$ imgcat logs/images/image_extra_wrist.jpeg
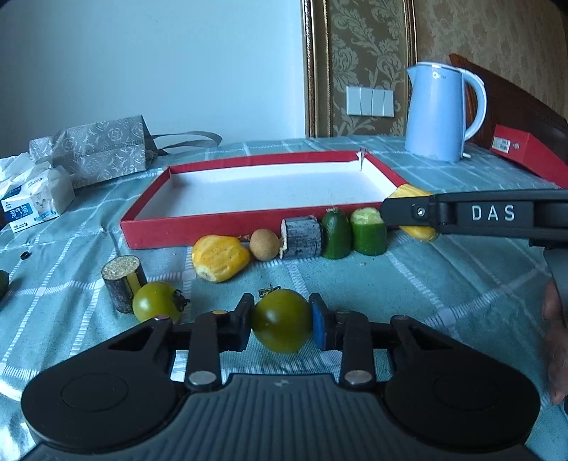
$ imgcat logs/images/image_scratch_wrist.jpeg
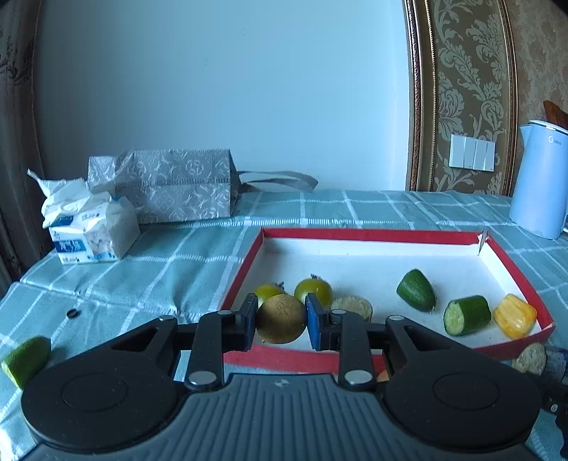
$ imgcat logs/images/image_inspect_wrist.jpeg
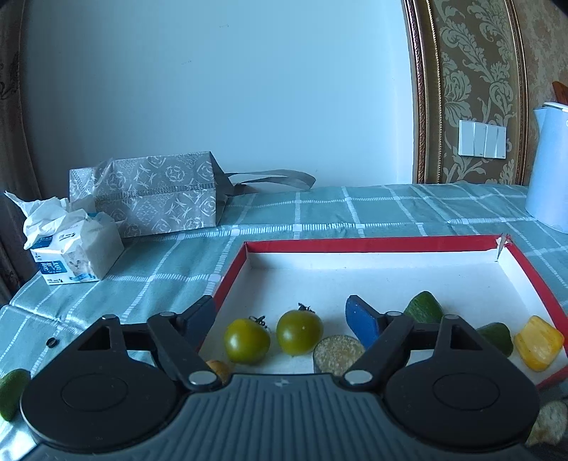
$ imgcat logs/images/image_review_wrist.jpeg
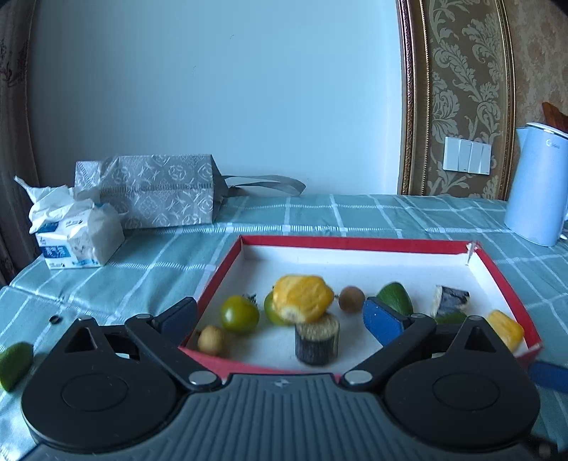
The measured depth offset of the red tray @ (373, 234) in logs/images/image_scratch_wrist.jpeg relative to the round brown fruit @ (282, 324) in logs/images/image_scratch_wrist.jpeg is 0.198 meters.
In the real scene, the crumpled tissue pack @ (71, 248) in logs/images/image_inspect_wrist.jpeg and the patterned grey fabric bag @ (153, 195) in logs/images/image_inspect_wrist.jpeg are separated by 0.161 meters, point to point.
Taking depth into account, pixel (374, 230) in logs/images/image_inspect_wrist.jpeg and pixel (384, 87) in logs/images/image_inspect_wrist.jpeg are 0.421 meters apart.
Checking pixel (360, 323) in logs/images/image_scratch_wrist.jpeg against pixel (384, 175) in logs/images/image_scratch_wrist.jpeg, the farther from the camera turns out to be pixel (384, 175) in logs/images/image_scratch_wrist.jpeg.
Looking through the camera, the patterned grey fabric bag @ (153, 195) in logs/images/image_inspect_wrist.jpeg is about 0.387 meters away.
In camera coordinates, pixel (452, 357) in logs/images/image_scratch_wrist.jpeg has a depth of 0.062 meters.
